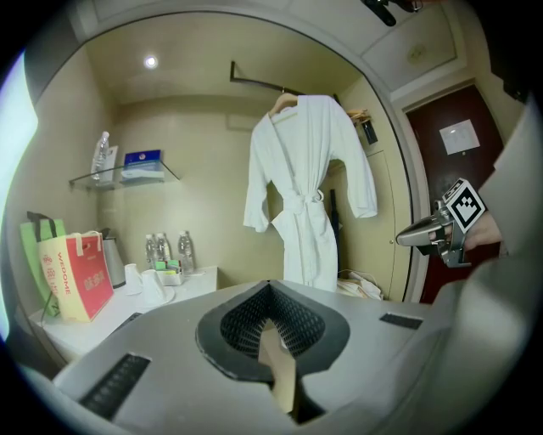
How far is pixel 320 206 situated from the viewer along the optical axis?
451 mm

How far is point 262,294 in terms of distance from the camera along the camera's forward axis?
0.292 feet

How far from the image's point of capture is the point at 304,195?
19.19 inches

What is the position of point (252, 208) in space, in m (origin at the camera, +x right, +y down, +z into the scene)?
(-0.103, -0.038, 0.696)

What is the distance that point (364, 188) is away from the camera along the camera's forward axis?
0.340 metres

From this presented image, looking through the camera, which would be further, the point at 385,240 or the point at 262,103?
the point at 262,103

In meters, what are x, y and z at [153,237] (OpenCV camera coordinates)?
(-0.588, 0.111, 0.505)

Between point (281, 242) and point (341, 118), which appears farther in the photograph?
point (281, 242)

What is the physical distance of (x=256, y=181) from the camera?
65.8 cm

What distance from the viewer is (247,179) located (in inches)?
28.28

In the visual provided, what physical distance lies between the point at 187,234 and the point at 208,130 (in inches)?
24.36

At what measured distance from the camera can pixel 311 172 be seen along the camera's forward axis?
475mm

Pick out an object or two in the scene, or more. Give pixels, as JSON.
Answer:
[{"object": "rail", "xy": [255, 82]}]

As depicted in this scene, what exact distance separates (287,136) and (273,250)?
2.059ft

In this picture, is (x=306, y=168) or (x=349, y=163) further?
(x=306, y=168)

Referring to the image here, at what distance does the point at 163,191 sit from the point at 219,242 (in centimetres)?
41.3

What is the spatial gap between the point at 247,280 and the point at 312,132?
2.703 ft

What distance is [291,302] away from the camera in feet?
0.241
